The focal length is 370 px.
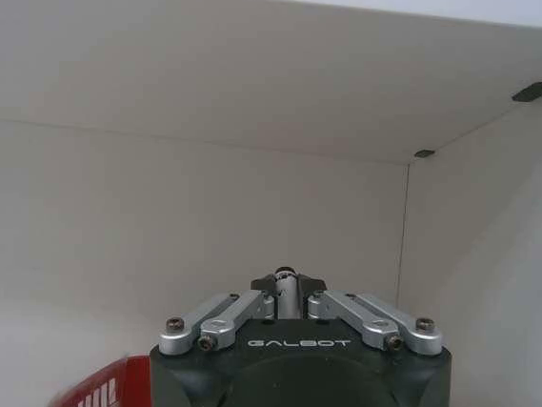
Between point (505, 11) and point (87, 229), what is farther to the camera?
point (87, 229)

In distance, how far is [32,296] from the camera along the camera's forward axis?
344 millimetres

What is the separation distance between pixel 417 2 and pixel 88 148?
316mm

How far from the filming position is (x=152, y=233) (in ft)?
1.15

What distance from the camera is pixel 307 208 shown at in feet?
1.16

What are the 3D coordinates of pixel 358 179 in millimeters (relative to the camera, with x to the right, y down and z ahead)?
(83, -23, 355)

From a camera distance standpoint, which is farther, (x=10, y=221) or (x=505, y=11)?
(x=10, y=221)

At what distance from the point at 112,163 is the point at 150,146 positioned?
4.0 cm

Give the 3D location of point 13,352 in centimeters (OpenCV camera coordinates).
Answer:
(-23.9, 13.9, 34.3)

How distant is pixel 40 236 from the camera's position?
1.141ft

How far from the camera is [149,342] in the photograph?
0.35 meters

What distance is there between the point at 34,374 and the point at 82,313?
0.07 meters

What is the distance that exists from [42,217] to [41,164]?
51 millimetres

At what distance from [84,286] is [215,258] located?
0.12 metres

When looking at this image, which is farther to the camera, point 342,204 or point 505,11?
point 342,204

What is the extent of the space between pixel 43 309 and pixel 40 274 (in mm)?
33

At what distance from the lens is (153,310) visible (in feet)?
1.14

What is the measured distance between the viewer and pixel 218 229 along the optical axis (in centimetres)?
35.2

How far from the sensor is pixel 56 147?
353 mm

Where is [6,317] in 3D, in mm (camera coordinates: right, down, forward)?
(-247, 107, 344)

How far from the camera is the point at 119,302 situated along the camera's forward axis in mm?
346
